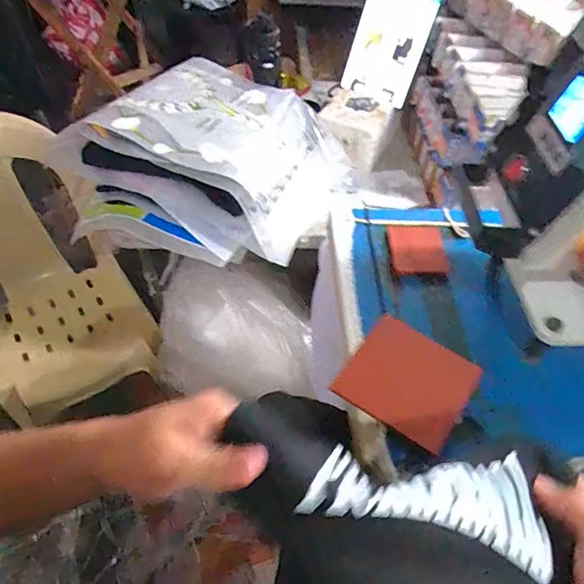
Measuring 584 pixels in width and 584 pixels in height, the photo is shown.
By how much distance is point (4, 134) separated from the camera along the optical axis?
1059 mm

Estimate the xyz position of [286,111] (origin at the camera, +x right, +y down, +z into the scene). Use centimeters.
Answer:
(-1.1, -39.4, 103.4)

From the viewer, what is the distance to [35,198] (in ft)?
3.839

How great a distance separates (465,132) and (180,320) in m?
0.797

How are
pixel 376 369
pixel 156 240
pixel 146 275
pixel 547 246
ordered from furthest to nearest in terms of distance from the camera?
pixel 146 275
pixel 156 240
pixel 376 369
pixel 547 246

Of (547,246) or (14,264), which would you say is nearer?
(547,246)

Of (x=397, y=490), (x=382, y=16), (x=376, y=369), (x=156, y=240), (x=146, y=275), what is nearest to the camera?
(x=397, y=490)

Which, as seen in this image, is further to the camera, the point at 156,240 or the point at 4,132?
the point at 4,132

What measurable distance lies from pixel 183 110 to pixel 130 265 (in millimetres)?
450

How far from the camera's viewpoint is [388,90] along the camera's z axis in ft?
3.616

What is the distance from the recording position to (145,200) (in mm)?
893

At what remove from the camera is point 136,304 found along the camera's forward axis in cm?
121.8

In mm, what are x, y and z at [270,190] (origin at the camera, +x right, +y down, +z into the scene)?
(-38, -181, 837)

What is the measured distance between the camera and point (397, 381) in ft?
1.702

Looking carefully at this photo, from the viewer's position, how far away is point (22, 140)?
1032 mm

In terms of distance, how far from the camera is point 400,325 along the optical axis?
54.0 cm

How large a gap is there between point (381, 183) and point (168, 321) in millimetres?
638

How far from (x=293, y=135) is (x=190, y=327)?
533mm

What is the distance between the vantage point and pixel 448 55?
0.989 m

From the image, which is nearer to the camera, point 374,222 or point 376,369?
point 376,369

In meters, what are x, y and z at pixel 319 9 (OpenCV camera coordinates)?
(0.109, -1.070, 1.815)

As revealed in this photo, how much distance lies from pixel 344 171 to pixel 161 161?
1.301ft

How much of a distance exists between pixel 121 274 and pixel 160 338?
0.633ft
